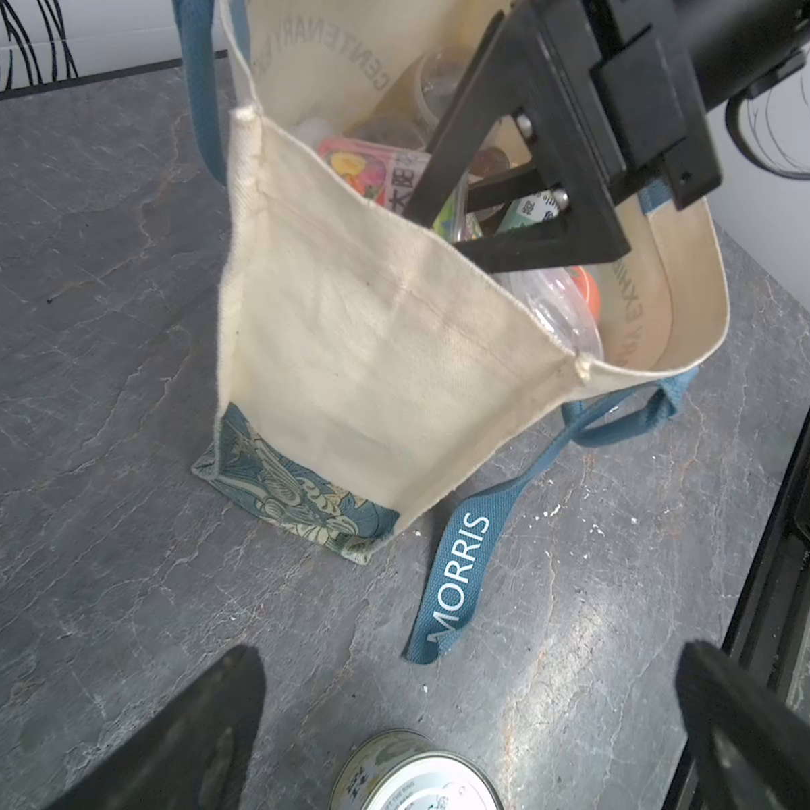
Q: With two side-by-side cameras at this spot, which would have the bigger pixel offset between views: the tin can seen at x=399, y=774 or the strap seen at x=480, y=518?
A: The tin can.
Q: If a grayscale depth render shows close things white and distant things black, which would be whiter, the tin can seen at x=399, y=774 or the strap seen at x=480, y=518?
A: The tin can.
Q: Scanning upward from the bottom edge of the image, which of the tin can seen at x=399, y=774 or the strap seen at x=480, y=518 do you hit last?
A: The strap.
